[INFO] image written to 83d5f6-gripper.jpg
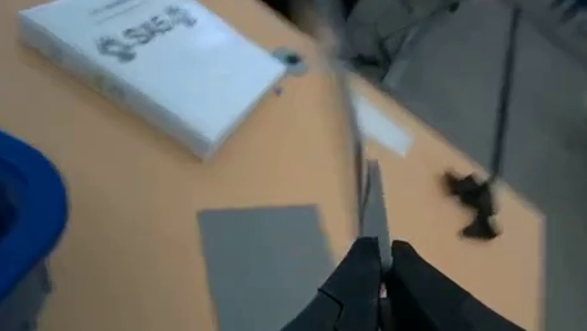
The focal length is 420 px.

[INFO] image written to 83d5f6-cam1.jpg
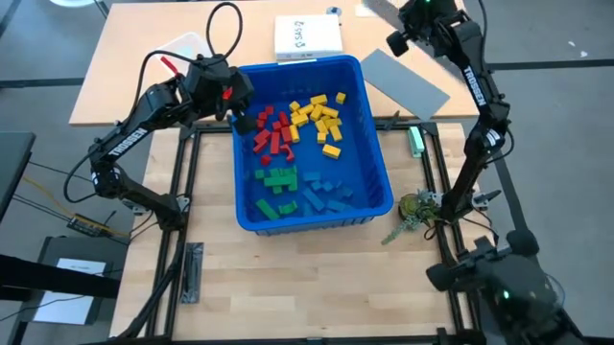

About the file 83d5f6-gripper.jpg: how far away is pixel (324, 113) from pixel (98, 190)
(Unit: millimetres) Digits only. 403
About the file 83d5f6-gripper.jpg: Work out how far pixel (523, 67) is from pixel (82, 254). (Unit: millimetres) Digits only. 3442
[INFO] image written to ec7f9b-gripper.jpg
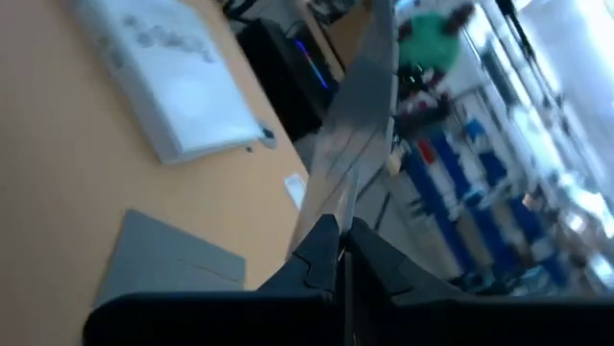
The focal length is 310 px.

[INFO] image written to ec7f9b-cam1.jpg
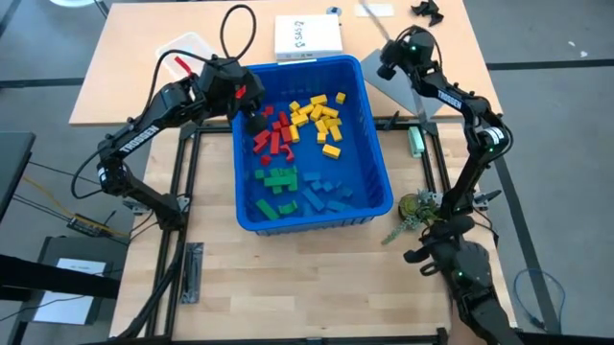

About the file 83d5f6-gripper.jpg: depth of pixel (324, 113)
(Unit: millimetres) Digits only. 771
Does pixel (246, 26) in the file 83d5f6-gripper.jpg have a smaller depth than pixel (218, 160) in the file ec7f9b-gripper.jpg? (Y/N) N
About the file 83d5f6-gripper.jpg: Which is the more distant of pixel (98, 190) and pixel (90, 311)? pixel (98, 190)
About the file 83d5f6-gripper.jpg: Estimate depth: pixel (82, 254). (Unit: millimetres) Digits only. 475
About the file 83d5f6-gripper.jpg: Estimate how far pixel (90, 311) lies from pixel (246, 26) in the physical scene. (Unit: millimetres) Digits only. 569
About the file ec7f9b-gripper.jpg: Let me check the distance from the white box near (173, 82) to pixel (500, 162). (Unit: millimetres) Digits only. 3636
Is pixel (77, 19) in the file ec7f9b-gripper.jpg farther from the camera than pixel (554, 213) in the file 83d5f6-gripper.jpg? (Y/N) N
